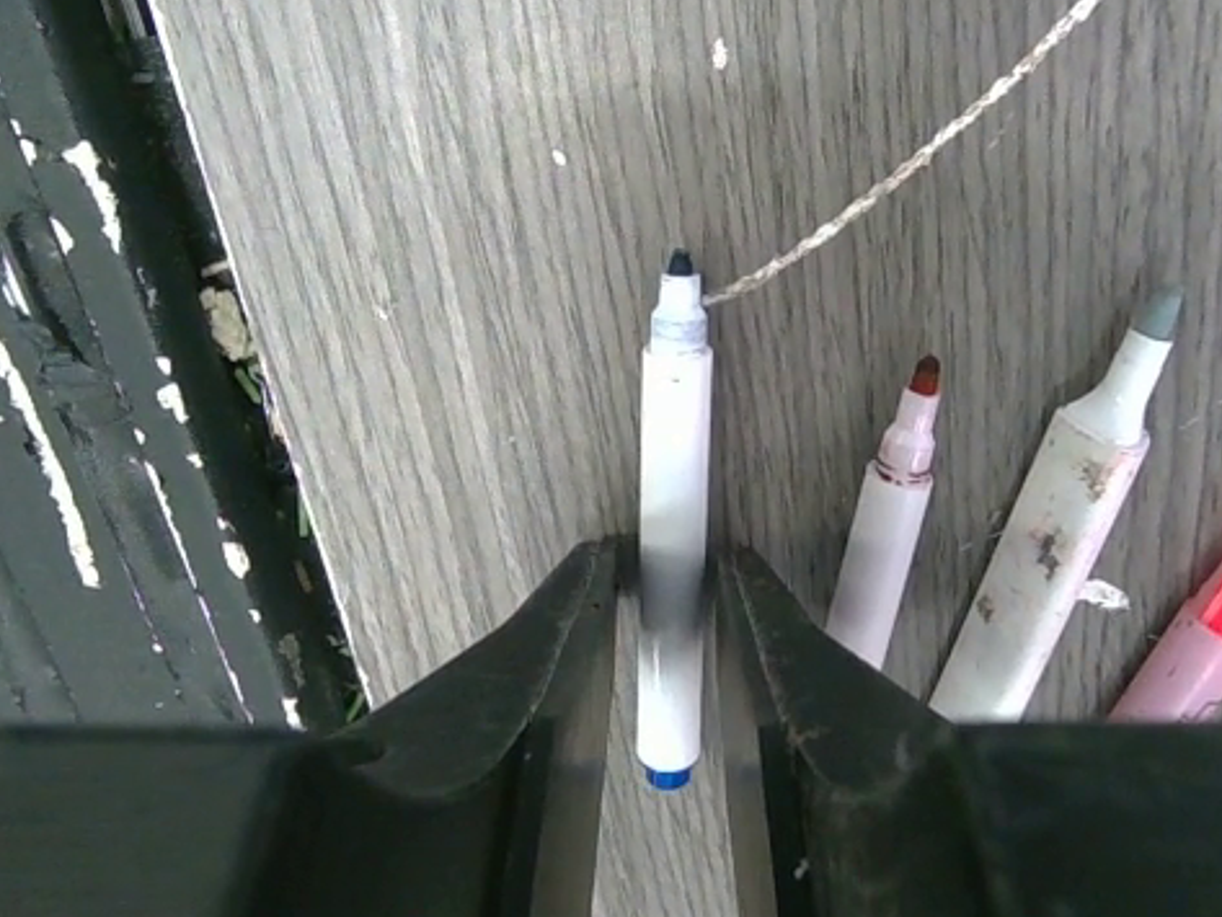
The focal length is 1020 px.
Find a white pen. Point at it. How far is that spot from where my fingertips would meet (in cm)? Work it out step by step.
Where the fingertips would meet: pixel (663, 567), depth ≈ 14.9 cm
White pen: pixel (1096, 445), depth ≈ 12.8 cm
Forward = object depth − fingertip depth = 12.8 − 14.9 = -2.1 cm
Right of the fingertips ≈ 5.5 cm
Down from the fingertips ≈ -1.8 cm
Distance = √(forward² + right² + down²) = √((-2.1)² + 5.5² + (-1.8)²) = 6.2 cm
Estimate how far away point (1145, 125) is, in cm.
11.9
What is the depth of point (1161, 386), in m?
0.133
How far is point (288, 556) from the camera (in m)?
0.158
